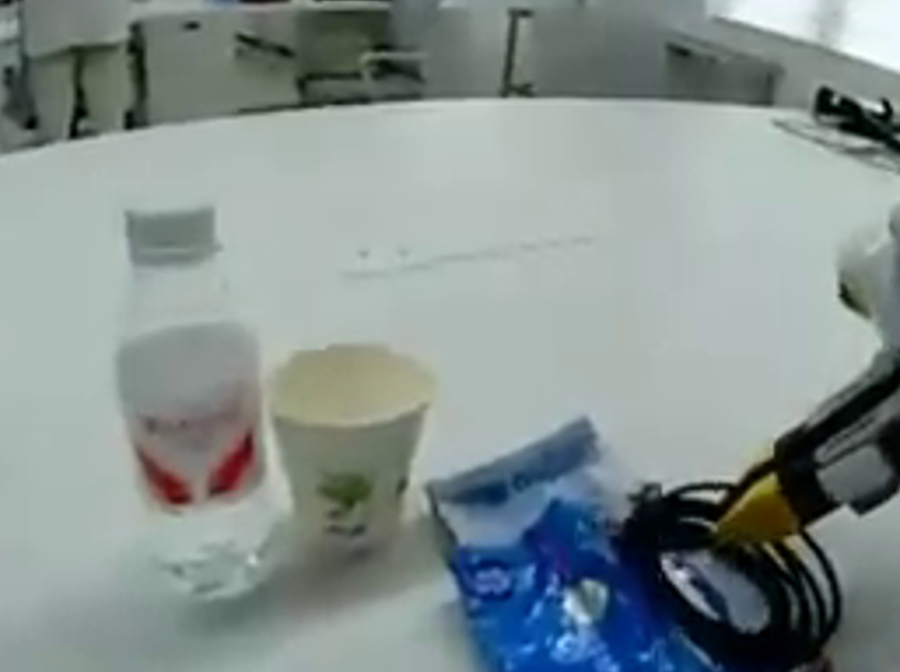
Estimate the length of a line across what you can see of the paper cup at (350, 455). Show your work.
Physical size ≈ 9.5 cm
Edges: (350, 344), (350, 547)
Apparent size = 547 - 344 = 203 px
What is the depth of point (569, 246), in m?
0.711
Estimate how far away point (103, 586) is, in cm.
31.2
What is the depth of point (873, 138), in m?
1.609
